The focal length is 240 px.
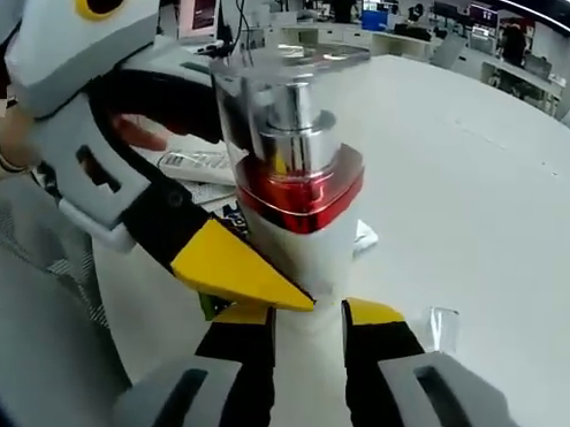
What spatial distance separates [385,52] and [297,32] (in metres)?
1.530

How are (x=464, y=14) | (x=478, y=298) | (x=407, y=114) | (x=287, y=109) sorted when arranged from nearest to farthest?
(x=287, y=109) → (x=478, y=298) → (x=407, y=114) → (x=464, y=14)

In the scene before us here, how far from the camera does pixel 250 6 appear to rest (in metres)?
2.845

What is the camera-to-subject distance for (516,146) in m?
0.288

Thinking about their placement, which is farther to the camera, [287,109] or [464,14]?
[464,14]

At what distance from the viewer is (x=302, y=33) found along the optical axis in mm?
2898

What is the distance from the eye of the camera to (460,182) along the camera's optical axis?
244 mm

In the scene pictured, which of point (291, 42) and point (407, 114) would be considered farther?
point (291, 42)

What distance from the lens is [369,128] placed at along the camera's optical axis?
0.349 metres

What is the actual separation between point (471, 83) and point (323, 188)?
923 mm

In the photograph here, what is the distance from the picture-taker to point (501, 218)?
0.195m

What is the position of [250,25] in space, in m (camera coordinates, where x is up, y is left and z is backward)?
(2.962, 0.642, -3.019)

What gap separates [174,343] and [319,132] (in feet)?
0.607

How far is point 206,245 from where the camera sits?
0.075 meters

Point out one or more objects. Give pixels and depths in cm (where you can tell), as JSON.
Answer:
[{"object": "table", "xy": [521, 204]}, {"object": "small clear wrapper", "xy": [442, 325]}, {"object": "bottle", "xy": [296, 192], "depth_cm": 6.9}]

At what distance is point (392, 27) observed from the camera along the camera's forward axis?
6.175ft

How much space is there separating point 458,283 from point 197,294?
220 millimetres

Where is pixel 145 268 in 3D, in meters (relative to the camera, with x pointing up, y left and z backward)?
(-0.057, 0.139, -0.209)
